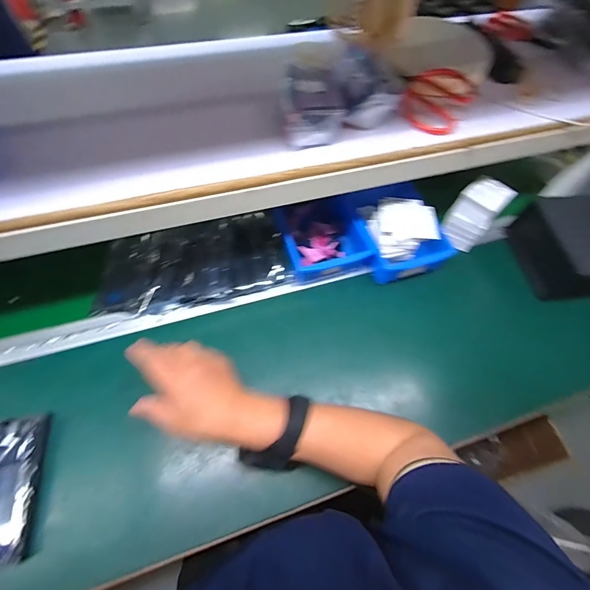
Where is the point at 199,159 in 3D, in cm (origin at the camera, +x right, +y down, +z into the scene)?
(-11.7, -16.7, 41.1)

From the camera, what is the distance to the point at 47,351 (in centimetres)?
52.4

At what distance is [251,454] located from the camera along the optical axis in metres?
0.41

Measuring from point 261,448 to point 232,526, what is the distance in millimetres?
126

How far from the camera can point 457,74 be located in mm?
456

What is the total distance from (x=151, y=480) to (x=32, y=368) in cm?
24.8

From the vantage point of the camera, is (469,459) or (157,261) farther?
(469,459)

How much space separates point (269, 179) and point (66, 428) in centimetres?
42.6

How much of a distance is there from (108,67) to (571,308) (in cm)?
80.8

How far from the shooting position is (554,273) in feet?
1.89

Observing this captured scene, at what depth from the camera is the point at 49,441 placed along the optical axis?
1.508 ft

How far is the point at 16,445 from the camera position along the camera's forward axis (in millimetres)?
446

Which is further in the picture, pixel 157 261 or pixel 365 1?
pixel 157 261

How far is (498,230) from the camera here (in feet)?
2.12

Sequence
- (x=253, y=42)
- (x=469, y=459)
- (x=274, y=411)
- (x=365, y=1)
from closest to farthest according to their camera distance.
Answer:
(x=274, y=411)
(x=365, y=1)
(x=253, y=42)
(x=469, y=459)

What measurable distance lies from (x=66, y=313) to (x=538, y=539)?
0.63 metres

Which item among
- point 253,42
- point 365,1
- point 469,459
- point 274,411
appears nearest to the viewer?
point 274,411

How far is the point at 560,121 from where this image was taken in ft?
1.59

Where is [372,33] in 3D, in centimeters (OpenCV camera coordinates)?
(11.4, -38.7, 48.5)

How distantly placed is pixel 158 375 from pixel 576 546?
896 millimetres

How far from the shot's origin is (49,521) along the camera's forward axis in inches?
16.77

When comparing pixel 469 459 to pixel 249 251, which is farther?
pixel 469 459

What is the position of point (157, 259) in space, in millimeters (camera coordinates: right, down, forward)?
(-230, -60, 570)
